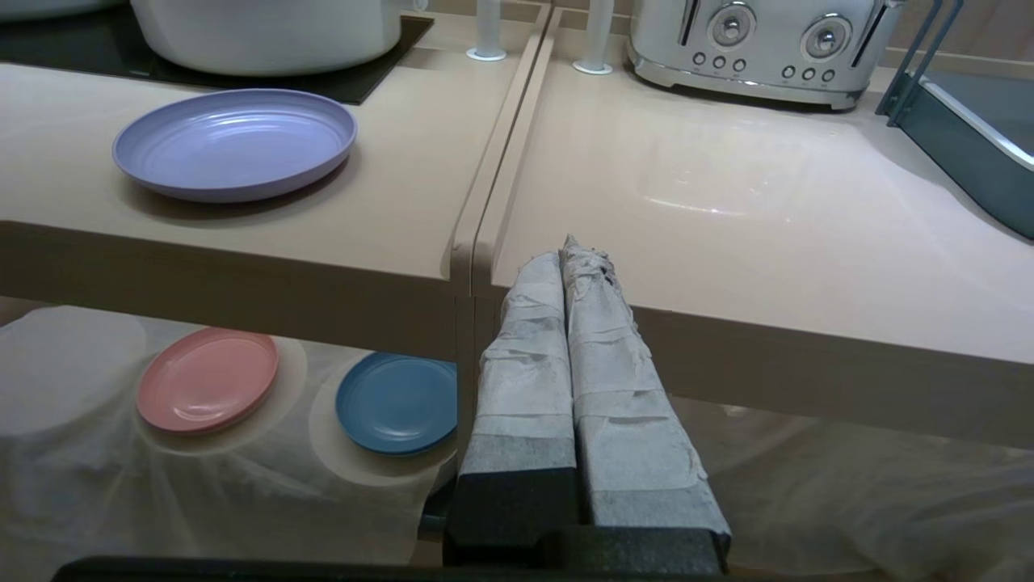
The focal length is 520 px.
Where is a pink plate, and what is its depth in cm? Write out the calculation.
Pixel: (206, 382)
Edge pixels: (145, 372), (268, 390)
Apparent span = √((268 - 145)² + (390 - 372)²) = 124 px
True span ≈ 18.9 cm
Depth = focal length × true span / apparent span = 520 × 18.9 / 124 = 79.3 cm
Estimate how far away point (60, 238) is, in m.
0.38
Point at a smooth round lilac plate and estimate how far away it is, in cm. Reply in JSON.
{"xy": [231, 146], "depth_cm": 47.7}
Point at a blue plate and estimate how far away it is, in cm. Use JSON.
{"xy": [397, 390], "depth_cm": 78.6}
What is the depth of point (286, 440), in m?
0.73
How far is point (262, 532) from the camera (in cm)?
71.9
